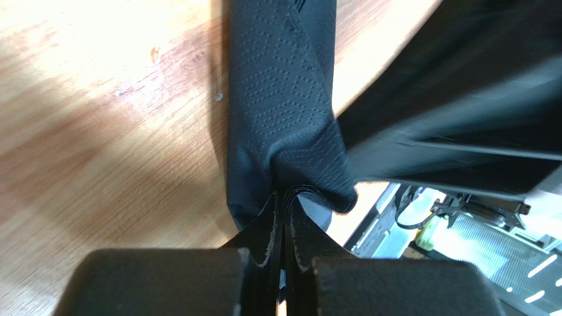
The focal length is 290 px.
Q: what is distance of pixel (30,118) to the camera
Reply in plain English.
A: The depth of pixel (30,118) is 6.2 cm.
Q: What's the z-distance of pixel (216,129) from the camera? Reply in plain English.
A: The photo places pixel (216,129) at a depth of 10.5 cm.
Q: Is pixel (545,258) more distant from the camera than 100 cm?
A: yep
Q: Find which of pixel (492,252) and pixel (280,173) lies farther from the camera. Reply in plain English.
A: Between pixel (492,252) and pixel (280,173), the greater distance from the camera belongs to pixel (492,252).
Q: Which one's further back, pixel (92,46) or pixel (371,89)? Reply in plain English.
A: Depth comparison of pixel (92,46) and pixel (371,89): the farther is pixel (371,89).
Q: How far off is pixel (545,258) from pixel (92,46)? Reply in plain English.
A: The distance from pixel (92,46) to pixel (545,258) is 504.2 cm.
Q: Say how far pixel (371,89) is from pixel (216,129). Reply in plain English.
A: From pixel (371,89) to pixel (216,129) it is 5.7 cm.
